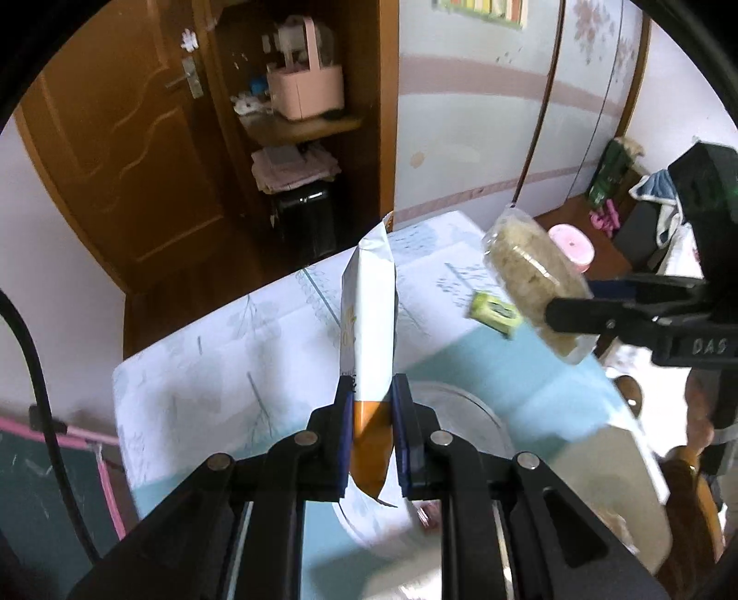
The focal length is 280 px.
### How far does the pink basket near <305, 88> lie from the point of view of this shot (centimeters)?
approx. 56.2 centimeters

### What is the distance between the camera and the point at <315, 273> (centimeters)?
approx. 39.6 centimeters

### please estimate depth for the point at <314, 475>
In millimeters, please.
approx. 66 millimeters

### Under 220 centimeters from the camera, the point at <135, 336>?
yes

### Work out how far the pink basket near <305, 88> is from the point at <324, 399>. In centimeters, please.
approx. 74.2 centimeters

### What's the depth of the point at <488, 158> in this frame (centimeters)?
approx. 88.6 centimeters

